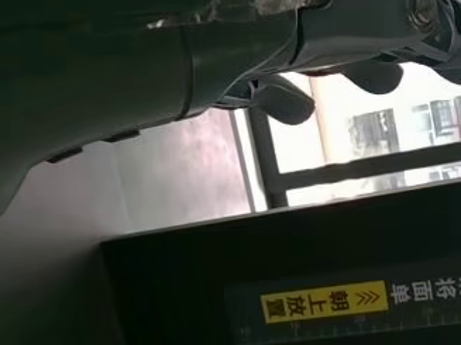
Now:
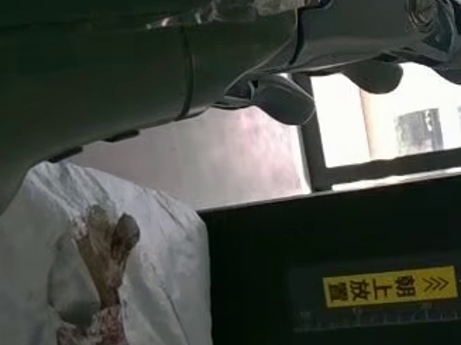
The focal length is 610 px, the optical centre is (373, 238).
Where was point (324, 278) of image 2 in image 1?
[262, 295]
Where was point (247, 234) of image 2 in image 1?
[186, 256]
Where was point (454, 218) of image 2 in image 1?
[383, 235]
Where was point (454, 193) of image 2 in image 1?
[382, 211]
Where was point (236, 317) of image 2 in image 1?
[177, 335]
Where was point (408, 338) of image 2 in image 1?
out of view
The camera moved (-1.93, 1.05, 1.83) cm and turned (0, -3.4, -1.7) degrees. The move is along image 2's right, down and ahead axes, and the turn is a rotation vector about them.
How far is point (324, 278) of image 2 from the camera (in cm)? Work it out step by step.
In image 1: (262, 295)
Lens distortion: small
Without the rotation = (262, 295) rotated by (0, 3.4, 1.7) degrees = (297, 292)
Shift in x = 297 - 324 = -27 px
Pixels from centre = 297 - 373 = -76 px
Depth = (focal length × move right - pixels from centre × move ahead) / shift = (610 × (-1.93) - (-76) × 1.83) / (-27) = (-1177.3 - (-139.08)) / (-27) = -1038.22 / (-27) = 38.5 cm
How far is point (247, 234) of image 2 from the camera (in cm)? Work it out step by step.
In image 1: (186, 256)
Lens distortion: small
Without the rotation = (186, 256) rotated by (0, 3.4, 1.7) degrees = (224, 251)
Shift in x = 224 - 247 = -23 px
Pixels from centre = 224 - 373 = -149 px
Depth = (focal length × move right - pixels from centre × move ahead) / shift = (610 × (-1.93) - (-149) × 1.83) / (-23) = (-1177.3 - (-272.67)) / (-23) = -904.63 / (-23) = 39.3 cm
